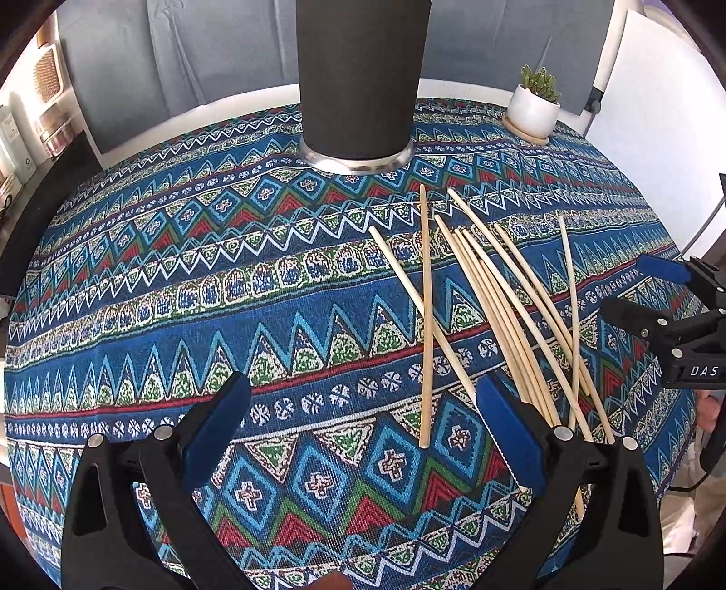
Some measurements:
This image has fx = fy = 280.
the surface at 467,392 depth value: 0.14m.
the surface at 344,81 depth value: 0.16m.
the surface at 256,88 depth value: 0.35m.
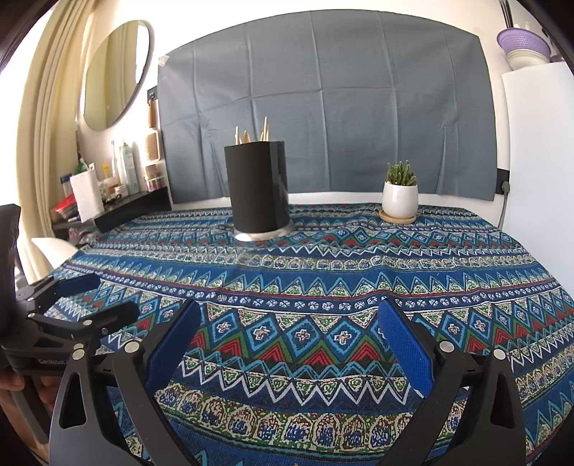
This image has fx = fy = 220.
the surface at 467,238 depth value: 0.31m.
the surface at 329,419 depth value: 0.10m.
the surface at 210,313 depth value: 0.21m.
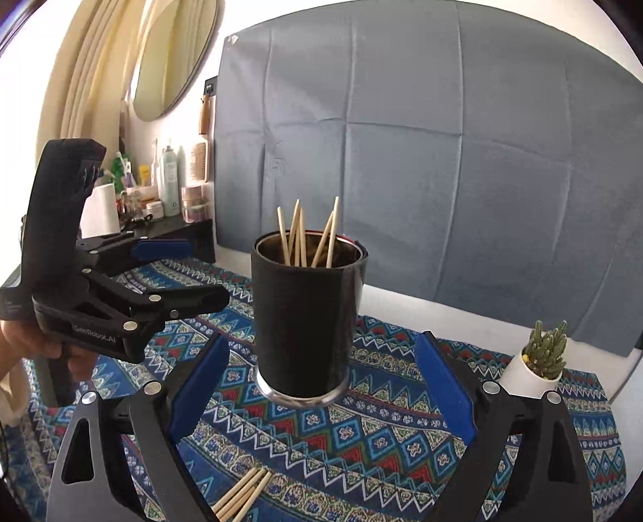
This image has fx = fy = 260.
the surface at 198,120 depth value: 0.59m.
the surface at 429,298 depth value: 0.45m.
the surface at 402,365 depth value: 0.31m.
